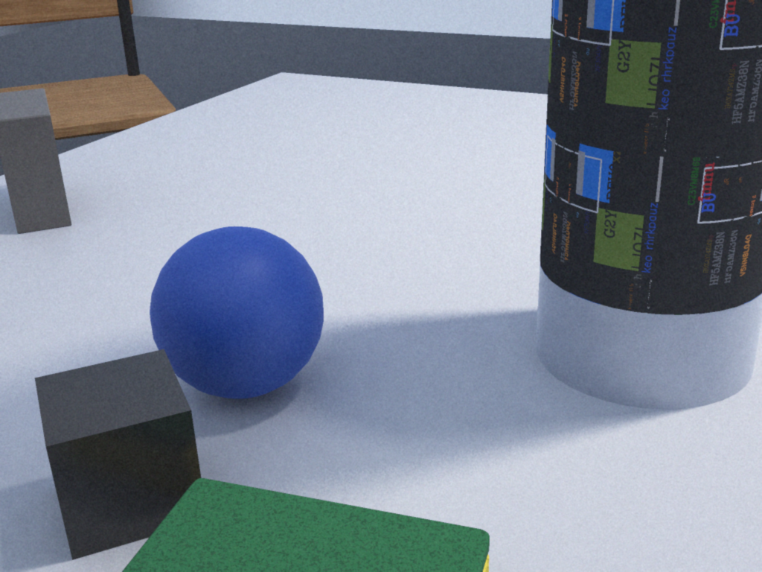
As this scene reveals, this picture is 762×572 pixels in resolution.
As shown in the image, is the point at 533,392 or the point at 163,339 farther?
the point at 533,392

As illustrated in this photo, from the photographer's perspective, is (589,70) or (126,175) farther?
(126,175)

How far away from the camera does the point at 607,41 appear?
0.954 feet

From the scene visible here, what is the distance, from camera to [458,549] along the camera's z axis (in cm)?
23.4

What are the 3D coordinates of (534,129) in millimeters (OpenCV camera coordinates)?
(118, -120, 686)

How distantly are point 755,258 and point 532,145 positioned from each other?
34.4cm

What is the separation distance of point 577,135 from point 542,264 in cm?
6.3

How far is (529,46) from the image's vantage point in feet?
15.37

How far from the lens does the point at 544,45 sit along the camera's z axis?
470.9 centimetres

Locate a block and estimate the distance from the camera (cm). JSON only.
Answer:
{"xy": [117, 448], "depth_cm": 26.4}

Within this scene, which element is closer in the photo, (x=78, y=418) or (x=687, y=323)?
(x=78, y=418)

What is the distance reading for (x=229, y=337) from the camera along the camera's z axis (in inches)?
12.40

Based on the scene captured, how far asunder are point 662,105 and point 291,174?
353mm

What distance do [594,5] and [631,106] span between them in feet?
0.11

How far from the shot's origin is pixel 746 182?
30.1 centimetres

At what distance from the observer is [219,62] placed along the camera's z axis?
4.58 m

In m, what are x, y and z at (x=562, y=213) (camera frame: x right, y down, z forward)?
(0.067, -0.027, 0.330)

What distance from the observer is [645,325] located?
323 mm

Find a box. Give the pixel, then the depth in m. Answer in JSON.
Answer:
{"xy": [31, 162], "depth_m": 0.509}
